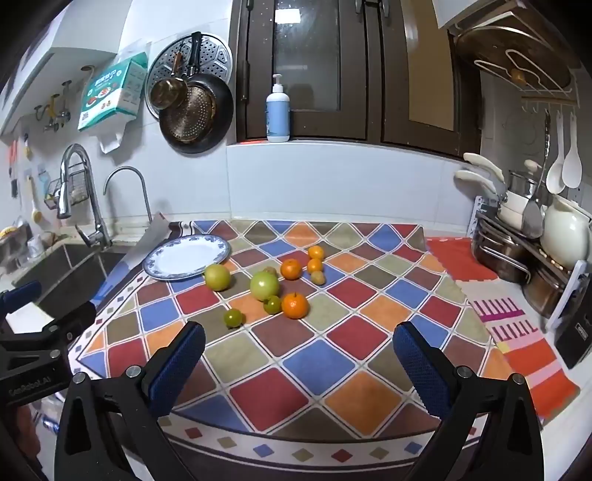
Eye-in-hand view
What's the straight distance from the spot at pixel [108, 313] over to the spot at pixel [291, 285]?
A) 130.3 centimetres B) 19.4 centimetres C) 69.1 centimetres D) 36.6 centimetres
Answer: D
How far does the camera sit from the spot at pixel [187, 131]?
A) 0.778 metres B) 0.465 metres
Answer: B
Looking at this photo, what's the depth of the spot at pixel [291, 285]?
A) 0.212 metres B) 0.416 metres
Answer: B
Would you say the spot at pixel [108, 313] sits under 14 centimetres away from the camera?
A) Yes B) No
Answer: B
